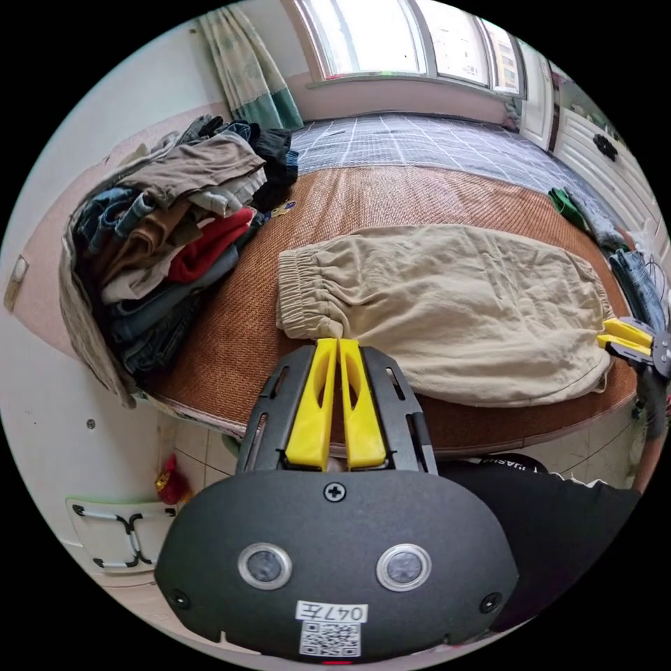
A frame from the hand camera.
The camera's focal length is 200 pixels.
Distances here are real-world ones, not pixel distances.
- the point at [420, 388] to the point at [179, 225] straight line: 26.1 inches
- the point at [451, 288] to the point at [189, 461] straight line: 98.6 inches
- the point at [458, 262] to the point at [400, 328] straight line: 10.6 inches
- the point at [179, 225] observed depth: 13.4 inches
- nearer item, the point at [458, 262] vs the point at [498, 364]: the point at [498, 364]
